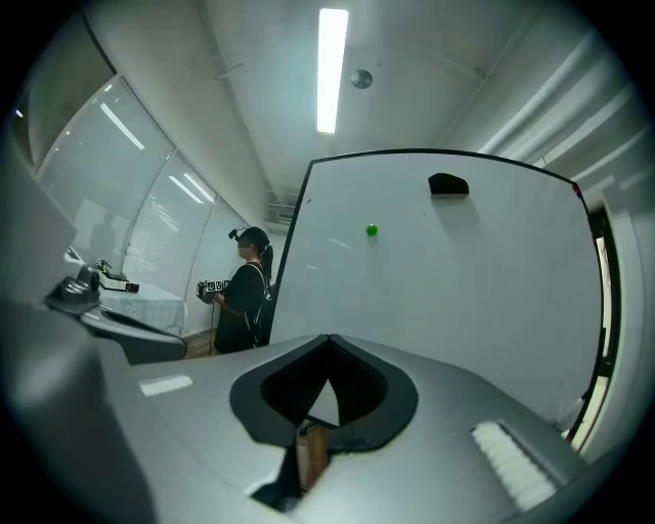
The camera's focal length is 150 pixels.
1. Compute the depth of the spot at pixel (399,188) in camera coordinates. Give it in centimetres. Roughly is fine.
The spot at pixel (399,188) sits about 42 cm away.
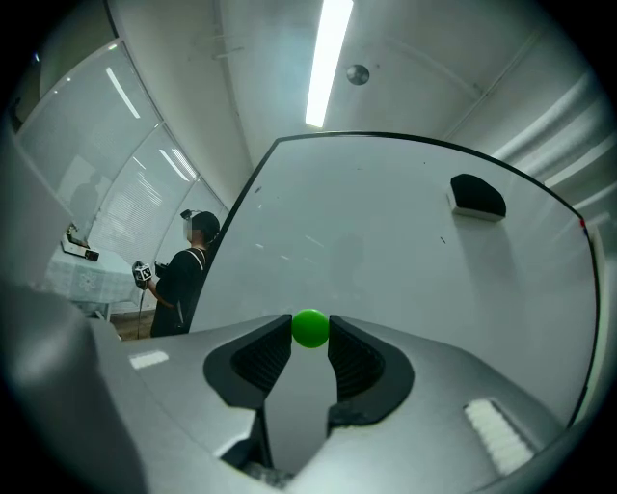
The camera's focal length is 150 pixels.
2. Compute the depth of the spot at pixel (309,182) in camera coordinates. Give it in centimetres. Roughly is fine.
The spot at pixel (309,182) sits about 28 cm away.
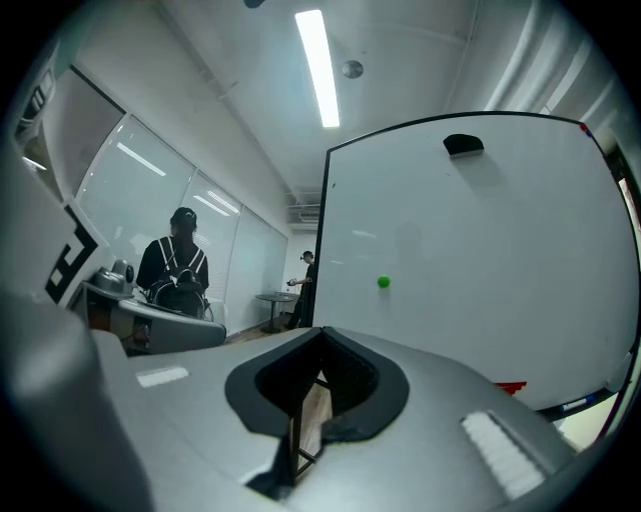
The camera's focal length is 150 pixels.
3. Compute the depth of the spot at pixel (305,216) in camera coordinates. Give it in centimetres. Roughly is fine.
The spot at pixel (305,216) sits about 418 cm away.
